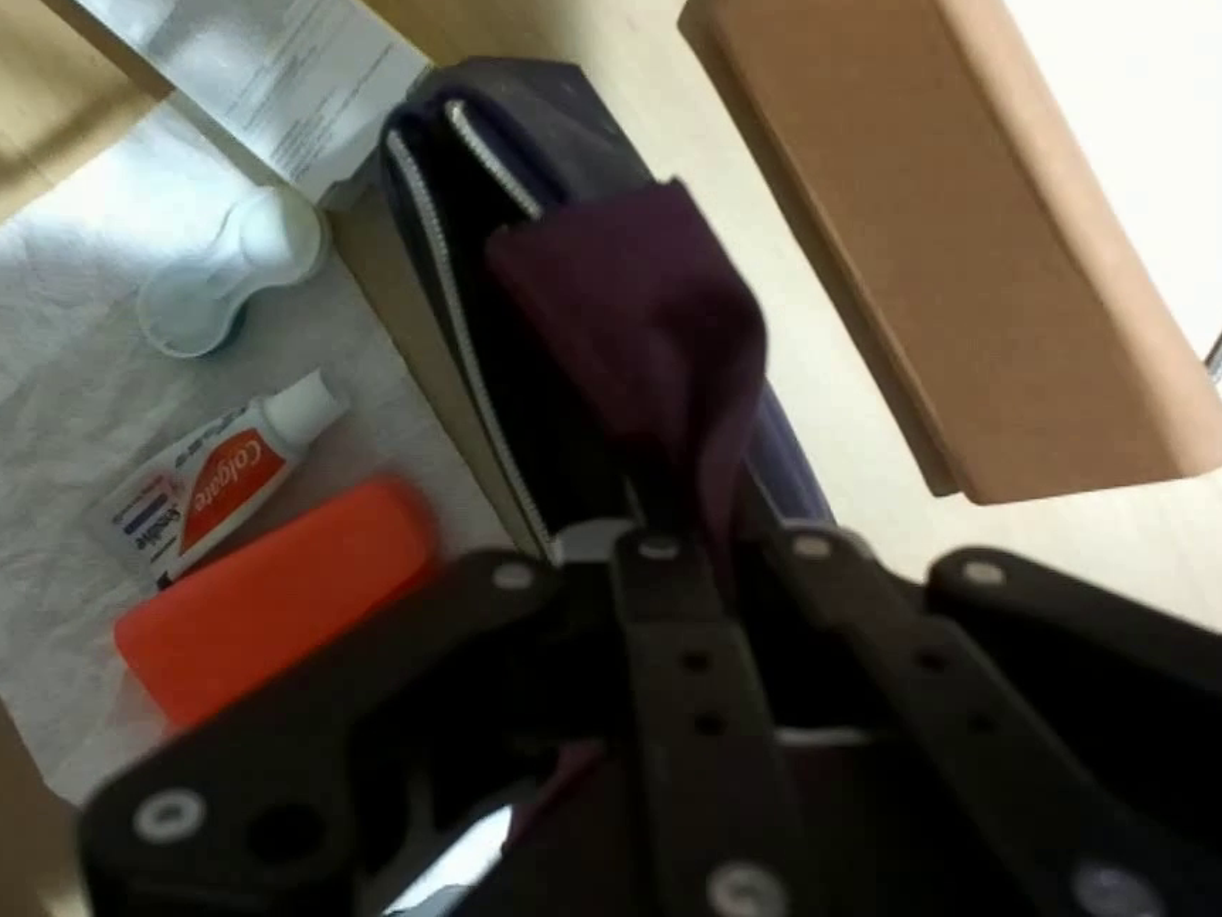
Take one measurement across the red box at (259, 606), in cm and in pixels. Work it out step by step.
Physical size ≈ 10.7 cm
Opposite edges: (140, 683), (425, 501)
Apparent size = √((425 − 140)² + (683 − 501)²) = 338 px
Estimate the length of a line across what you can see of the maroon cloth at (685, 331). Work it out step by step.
Physical size ≈ 3.0 cm
Opposite edges: (587, 402), (748, 287)
Apparent size = √((748 − 587)² + (402 − 287)²) = 198 px
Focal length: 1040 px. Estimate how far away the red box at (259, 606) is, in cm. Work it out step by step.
Distance from the camera = focal length × physical size / apparent size = 1040 × 10.7 / 338 = 32.9 cm
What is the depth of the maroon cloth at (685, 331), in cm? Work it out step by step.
Distance from the camera = focal length × physical size / apparent size = 1040 × 3.0 / 198 = 15.8 cm
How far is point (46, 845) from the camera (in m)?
0.366
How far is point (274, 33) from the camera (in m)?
0.283
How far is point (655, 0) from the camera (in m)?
0.302
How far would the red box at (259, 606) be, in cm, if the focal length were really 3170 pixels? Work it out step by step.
Distance from the camera = focal length × physical size / apparent size = 3170 × 10.7 / 338 = 100.4 cm
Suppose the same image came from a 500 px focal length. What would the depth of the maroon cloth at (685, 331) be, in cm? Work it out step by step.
Distance from the camera = focal length × physical size / apparent size = 500 × 3.0 / 198 = 7.6 cm
